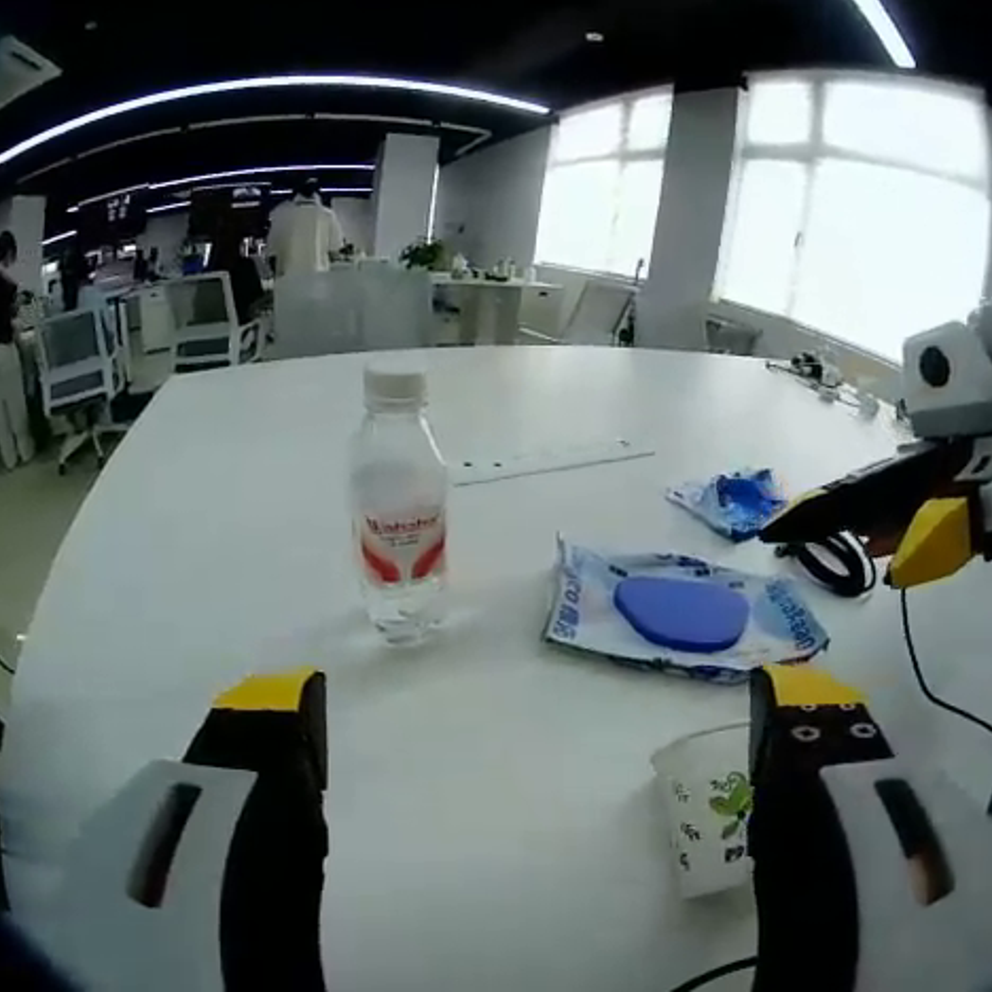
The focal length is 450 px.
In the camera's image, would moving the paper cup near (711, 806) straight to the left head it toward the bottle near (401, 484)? yes
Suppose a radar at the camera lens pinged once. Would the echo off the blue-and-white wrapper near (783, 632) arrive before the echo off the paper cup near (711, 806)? no
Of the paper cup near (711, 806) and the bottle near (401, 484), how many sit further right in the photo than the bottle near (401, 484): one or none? one
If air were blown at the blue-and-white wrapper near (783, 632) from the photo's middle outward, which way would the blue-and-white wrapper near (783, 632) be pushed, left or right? right
